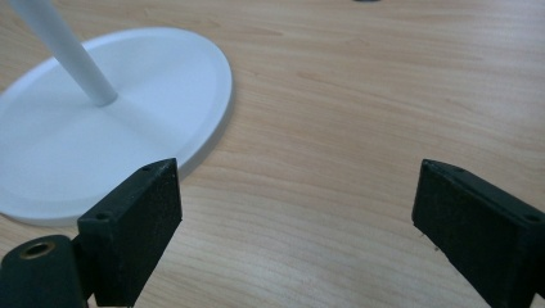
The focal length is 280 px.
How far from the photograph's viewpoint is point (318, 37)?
0.269m

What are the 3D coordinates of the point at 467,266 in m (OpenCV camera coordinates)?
(0.053, 0.031, 0.075)

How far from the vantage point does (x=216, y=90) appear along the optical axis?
221mm

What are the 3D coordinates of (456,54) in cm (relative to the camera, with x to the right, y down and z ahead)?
(15.7, -8.4, 23.6)

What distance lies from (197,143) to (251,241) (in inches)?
3.04

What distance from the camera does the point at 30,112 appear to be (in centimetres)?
23.0

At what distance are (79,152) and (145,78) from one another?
81mm

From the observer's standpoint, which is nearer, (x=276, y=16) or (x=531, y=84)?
(x=531, y=84)

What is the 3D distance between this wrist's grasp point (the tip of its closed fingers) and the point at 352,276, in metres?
0.072

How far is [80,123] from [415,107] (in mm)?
256

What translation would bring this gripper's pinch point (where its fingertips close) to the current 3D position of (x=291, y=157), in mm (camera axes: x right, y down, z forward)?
(4, -4, 78)

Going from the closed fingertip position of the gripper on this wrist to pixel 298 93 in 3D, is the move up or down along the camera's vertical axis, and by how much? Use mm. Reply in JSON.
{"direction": "up", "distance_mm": 56}

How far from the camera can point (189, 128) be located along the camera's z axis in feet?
0.659

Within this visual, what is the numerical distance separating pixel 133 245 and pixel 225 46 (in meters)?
0.243

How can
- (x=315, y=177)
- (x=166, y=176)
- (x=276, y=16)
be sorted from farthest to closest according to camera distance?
(x=276, y=16)
(x=315, y=177)
(x=166, y=176)

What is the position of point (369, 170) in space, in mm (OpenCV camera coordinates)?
(62, 10, 179)

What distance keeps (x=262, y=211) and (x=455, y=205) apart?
0.110 m

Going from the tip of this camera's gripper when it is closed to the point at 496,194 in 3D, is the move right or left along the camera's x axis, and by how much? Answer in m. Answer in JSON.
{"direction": "right", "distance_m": 0.048}

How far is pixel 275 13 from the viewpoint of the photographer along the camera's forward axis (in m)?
0.303

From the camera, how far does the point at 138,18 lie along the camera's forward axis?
1.073ft

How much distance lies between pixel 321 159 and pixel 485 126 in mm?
116

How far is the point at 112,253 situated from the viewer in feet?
0.201

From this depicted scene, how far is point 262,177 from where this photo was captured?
0.600ft

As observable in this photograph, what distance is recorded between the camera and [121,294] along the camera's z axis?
0.064m

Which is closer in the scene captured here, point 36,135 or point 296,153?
point 296,153

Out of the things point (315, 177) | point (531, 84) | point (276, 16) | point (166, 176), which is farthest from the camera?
point (276, 16)

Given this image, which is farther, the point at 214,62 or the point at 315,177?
the point at 214,62
